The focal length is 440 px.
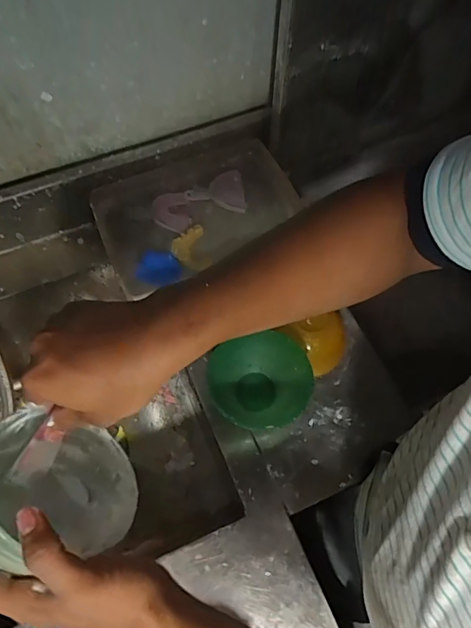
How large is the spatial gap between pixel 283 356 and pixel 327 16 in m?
0.414

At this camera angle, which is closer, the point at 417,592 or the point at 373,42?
the point at 417,592

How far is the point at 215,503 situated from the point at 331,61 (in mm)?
733

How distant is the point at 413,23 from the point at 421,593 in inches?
25.30

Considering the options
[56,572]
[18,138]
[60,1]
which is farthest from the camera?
[18,138]

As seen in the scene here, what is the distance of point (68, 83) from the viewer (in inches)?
20.07

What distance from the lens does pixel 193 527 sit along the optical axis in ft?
2.638

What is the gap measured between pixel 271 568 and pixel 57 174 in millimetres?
562

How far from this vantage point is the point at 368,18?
543 mm

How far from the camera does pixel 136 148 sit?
60.9 centimetres

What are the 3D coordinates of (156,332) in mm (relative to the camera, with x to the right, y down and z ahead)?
(-52, 13, 287)

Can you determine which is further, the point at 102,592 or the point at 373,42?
the point at 373,42

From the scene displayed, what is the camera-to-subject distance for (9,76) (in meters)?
0.481

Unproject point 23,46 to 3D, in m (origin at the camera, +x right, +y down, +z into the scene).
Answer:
(-0.225, -0.284, 0.460)

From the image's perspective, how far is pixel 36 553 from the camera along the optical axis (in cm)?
26.5

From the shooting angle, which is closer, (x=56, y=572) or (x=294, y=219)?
(x=56, y=572)

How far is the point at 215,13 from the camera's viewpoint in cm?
52.3

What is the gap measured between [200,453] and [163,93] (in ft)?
1.985

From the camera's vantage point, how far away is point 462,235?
32.2cm

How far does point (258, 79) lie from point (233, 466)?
20.75 inches

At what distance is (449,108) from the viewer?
73.1 cm

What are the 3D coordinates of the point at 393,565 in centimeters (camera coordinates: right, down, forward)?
(12.6, 20.1, 35.5)

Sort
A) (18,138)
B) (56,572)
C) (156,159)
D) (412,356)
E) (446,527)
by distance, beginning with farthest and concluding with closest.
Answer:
(412,356), (156,159), (18,138), (446,527), (56,572)
